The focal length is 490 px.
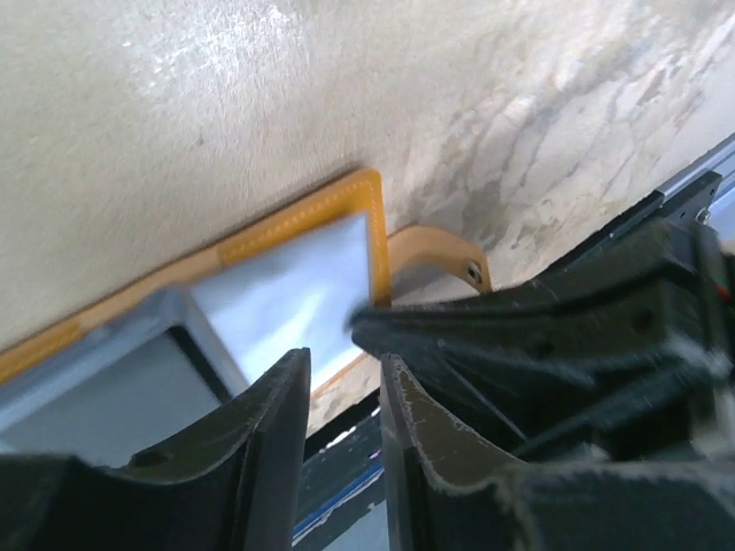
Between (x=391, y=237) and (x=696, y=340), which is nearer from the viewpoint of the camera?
(x=696, y=340)

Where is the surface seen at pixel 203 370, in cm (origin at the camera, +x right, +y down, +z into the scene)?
(-5.3, 3.0, 15.8)

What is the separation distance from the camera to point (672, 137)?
317 mm

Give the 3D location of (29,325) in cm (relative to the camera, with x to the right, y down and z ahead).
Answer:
(-9.0, 1.3, 13.0)

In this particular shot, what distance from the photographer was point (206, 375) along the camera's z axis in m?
0.160

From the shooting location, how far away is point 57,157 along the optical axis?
0.368 feet

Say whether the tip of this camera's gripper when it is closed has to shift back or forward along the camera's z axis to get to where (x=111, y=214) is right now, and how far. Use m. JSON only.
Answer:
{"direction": "back", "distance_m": 0.021}

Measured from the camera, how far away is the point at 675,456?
5.39 inches

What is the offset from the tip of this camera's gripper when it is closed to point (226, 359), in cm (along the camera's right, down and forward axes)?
(-4.1, 0.3, 1.9)

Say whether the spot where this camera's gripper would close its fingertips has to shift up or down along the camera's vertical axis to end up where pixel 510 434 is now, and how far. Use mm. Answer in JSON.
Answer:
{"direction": "down", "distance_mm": 35}

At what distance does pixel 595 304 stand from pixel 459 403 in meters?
0.068

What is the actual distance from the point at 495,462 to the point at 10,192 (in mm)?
116

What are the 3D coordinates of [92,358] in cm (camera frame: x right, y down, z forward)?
(-7.4, 2.2, 13.2)

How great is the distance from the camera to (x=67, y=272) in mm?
128

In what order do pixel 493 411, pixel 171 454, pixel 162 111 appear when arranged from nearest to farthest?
pixel 171 454, pixel 162 111, pixel 493 411

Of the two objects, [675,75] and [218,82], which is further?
[675,75]

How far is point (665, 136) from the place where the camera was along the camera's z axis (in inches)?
12.16

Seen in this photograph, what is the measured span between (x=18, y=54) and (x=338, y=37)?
0.076 m

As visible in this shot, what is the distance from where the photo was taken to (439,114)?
0.583ft

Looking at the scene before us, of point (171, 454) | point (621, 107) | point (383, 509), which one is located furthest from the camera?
point (383, 509)

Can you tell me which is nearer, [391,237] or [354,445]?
[391,237]

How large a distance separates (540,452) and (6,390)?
0.165m

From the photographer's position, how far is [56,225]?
120mm

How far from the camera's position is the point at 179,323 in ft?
0.466

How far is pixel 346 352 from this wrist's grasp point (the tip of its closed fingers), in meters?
0.071

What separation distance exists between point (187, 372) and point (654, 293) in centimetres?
14.2
